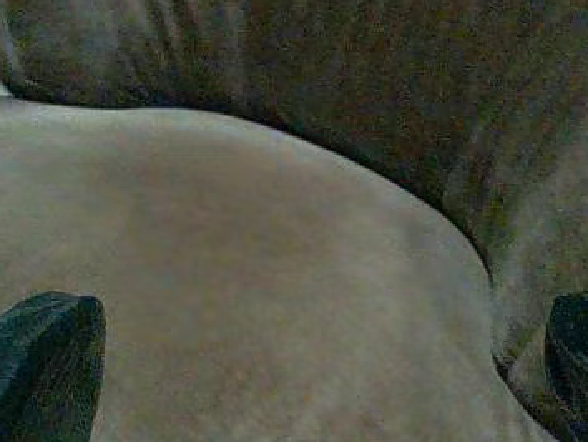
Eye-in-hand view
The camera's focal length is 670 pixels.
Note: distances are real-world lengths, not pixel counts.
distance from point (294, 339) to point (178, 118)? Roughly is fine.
Approximately 400 mm
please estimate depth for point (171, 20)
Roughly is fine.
Approximately 810 mm
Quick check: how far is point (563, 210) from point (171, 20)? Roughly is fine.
Approximately 531 mm
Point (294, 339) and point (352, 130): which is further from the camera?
Point (352, 130)
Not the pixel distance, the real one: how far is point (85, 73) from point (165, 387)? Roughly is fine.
Approximately 502 mm
